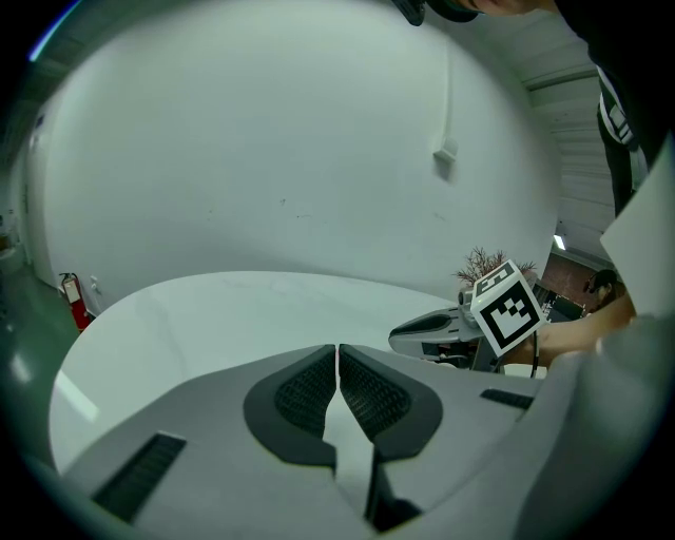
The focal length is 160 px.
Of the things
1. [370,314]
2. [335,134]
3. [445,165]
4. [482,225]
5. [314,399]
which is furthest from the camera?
[482,225]

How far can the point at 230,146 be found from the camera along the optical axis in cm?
38.8

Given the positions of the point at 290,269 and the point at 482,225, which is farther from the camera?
the point at 482,225

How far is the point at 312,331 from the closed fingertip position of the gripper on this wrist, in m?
0.200

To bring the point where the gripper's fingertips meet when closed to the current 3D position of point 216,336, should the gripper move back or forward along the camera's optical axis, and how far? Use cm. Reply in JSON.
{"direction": "forward", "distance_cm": 9.8}

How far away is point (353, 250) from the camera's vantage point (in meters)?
0.570

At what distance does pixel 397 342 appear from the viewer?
8.17 inches

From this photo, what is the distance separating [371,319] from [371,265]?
0.868ft

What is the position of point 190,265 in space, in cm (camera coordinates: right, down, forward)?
(-56.0, -0.2, 48.1)

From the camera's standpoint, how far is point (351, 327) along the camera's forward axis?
0.329 m

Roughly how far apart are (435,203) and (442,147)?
22.1 centimetres

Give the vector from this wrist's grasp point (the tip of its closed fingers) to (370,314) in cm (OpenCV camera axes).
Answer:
(7.7, 7.2, 28.4)

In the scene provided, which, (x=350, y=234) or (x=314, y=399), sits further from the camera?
(x=350, y=234)

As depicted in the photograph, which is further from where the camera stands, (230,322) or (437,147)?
(437,147)

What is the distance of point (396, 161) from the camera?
0.490 meters

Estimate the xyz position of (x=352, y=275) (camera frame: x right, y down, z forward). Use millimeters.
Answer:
(58, 38, 600)

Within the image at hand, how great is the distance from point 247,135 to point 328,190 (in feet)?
1.084

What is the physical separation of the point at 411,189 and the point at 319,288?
488 millimetres

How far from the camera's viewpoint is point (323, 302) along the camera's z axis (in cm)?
39.9

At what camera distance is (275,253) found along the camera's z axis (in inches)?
20.78

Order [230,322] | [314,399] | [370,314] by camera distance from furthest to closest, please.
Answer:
[370,314], [230,322], [314,399]

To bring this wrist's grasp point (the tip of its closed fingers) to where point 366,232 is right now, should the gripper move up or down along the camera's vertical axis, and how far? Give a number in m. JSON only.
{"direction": "up", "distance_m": 0.172}

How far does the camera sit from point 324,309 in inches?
14.58

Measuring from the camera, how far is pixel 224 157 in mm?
397

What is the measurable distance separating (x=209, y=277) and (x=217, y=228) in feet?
0.690

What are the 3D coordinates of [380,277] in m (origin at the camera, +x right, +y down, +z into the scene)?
(0.171, 0.048, 0.623)

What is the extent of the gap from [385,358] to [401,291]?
1.866 feet
